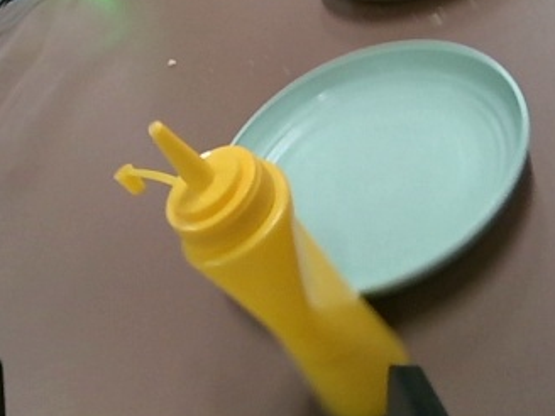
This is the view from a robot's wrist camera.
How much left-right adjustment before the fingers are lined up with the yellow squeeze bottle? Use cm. Right by 0.7 cm.
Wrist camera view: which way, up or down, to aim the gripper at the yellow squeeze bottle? Up.
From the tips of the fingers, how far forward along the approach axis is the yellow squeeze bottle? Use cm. 5.5 cm.
